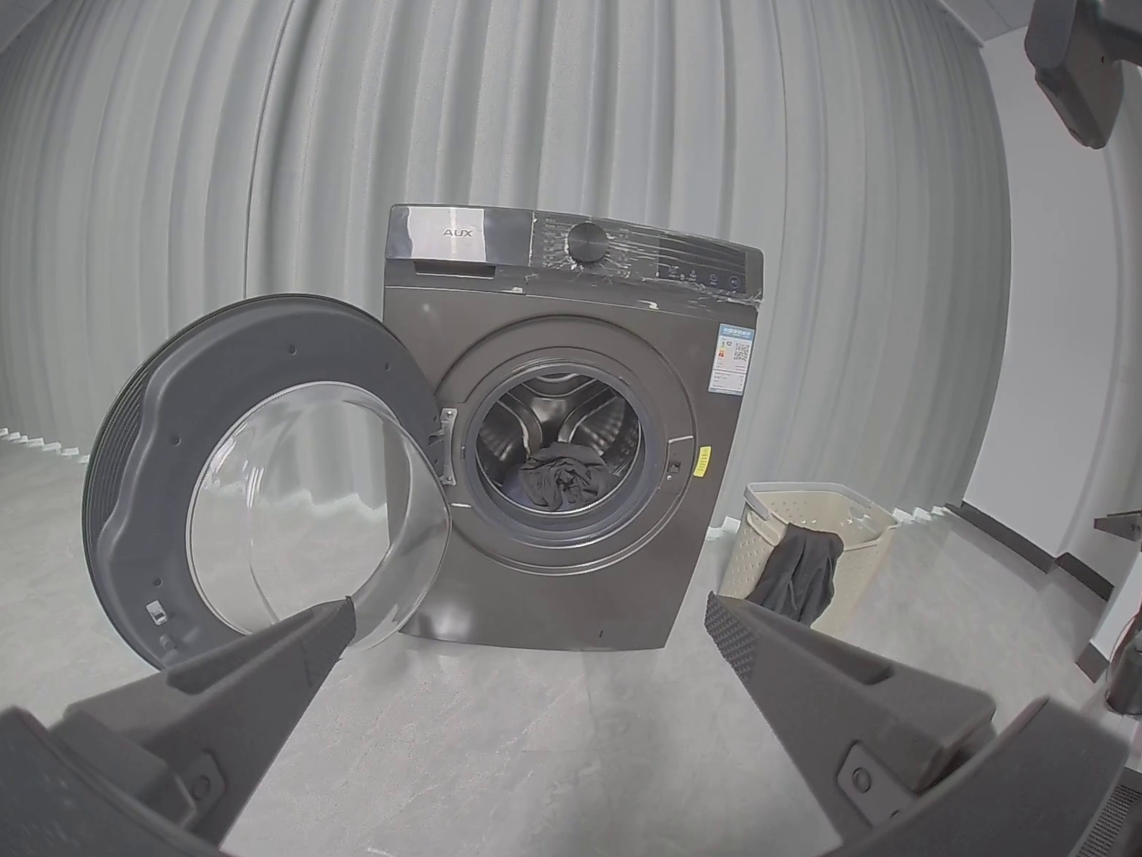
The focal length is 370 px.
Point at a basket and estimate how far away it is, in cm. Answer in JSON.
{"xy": [837, 508], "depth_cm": 85.0}
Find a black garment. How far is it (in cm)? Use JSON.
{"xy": [794, 586], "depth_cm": 61.0}
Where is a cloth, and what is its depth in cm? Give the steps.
Location: (563, 478)
Endpoints: (526, 492), (602, 459)
Size in the image = sqrt((602 - 526)^2 + (492 - 459)^2) = 83 px
True size ≈ 17.3 cm
Depth = focal length * true size / size in the image = 370 * 17.3 / 83 = 77.1 cm
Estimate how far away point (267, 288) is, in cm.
99.9
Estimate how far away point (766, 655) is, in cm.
6.8
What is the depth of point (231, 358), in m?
0.263
